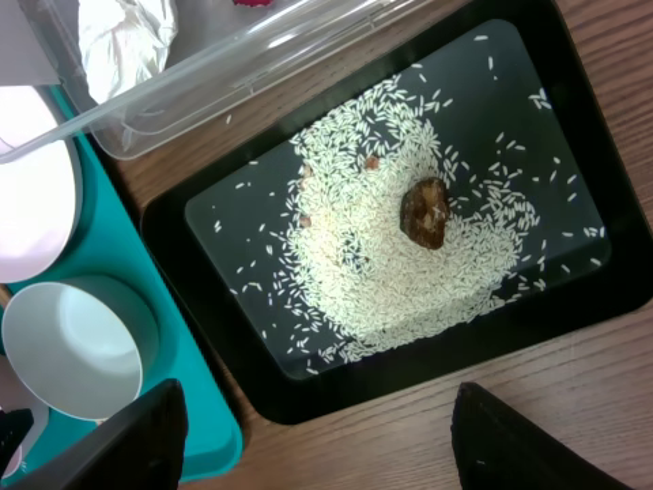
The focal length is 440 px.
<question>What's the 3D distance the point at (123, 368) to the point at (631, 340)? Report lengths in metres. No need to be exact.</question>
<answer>About 0.38m.</answer>
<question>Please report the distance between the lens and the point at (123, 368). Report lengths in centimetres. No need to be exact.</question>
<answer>About 37cm.</answer>
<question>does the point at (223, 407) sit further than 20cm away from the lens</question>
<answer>Yes.</answer>
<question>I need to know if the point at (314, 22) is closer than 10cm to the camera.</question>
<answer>No.</answer>
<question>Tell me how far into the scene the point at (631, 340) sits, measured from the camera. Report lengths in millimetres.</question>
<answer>About 290mm.</answer>
